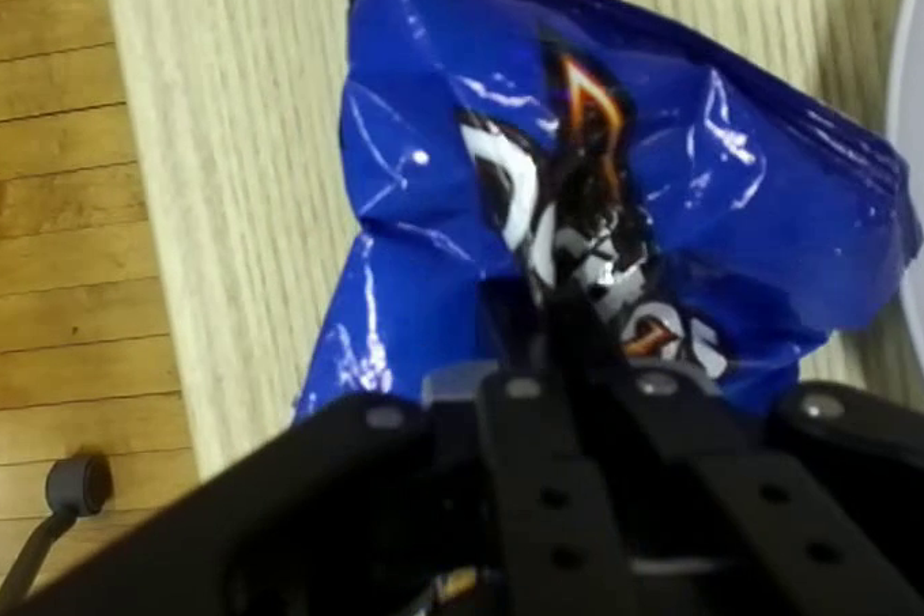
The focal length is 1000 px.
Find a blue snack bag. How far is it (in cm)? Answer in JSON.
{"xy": [583, 155], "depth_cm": 15.0}
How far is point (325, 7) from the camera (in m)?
0.223
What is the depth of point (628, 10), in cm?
15.8
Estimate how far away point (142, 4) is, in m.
0.231
